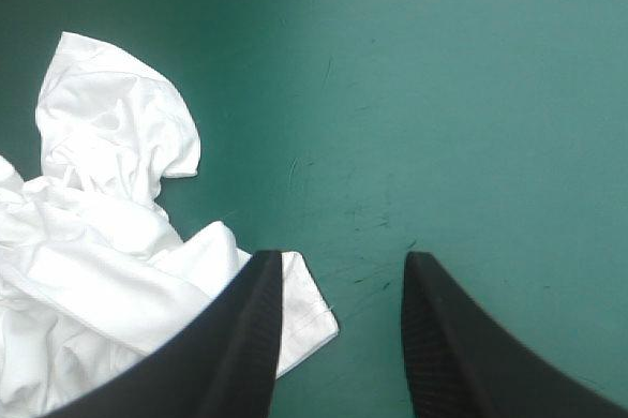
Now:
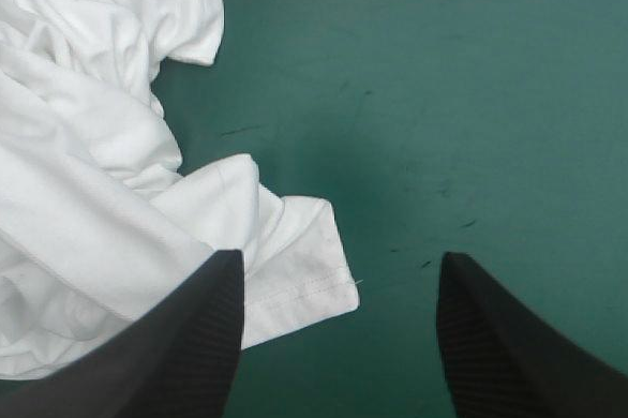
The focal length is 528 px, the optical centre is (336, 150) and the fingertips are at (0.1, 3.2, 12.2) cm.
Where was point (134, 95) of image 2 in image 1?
[141, 204]
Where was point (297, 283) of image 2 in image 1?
[287, 324]
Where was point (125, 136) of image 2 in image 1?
[135, 229]
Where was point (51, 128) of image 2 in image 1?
[83, 230]
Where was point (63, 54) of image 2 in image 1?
[88, 184]
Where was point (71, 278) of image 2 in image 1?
[107, 329]
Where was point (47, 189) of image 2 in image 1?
[82, 268]
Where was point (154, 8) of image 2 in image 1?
[146, 143]
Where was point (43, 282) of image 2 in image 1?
[93, 346]
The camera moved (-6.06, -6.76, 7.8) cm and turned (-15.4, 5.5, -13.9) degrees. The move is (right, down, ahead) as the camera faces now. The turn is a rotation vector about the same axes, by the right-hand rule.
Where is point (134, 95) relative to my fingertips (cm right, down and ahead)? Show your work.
In image 1: (141, 204)
Lens distortion: small
Corrected for the turn = (141, 204) rotated by (15.4, -5.5, 13.9) degrees = (86, 3)
Parallax in y = 3 - 95 = -92 px
Pixels from centre = 3 - 150 = -147 px
Depth = (focal length × move down - pixels from centre × move ahead) / parallax = (528 × (-6.76) - (-147) × 7.8) / (-92) = (-3569.28 - (-1146.6)) / (-92) = -2422.68 / (-92) = 26.3 cm
Right of the camera = (x - centre x) × depth / focal length = (134 - 336) × 26.3 / 528 = -10.1 cm
Down from the camera = (y - centre y) × depth / focal length = (95 - 150) × 26.3 / 528 = -2.7 cm
From the fingertips = (right, down, depth) - fingertips = (-10.1, -2.7, 26.3) - (0.1, 3.2, 12.2) = (-10.2, -5.9, 14.1) cm
Would closing now pinch that exact spot? no
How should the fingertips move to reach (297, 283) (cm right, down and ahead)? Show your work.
In image 1: (287, 324)
Lens distortion: small
Corrected for the turn = (287, 324) rotated by (15.4, -5.5, 13.9) degrees = (216, 157)
Parallax in y = 157 - 283 = -126 px
Pixels from centre = 157 - 150 = 7 px
Depth = (focal length × move down - pixels from centre × move ahead) / parallax = (528 × (-6.76) - 7 × 7.8) / (-126) = (-3569.28 - 54.6) / (-126) = -3623.88 / (-126) = 28.8 cm
Right of the camera = (x - centre x) × depth / focal length = (297 - 336) × 28.8 / 528 = -2.1 cm
Down from the camera = (y - centre y) × depth / focal length = (283 - 150) × 28.8 / 528 = 7.3 cm
From the fingertips = (right, down, depth) - fingertips = (-2.1, 7.3, 28.8) - (0.1, 3.2, 12.2) = (-2.2, 4.1, 16.6) cm
Would closing now pinch that exact spot? no
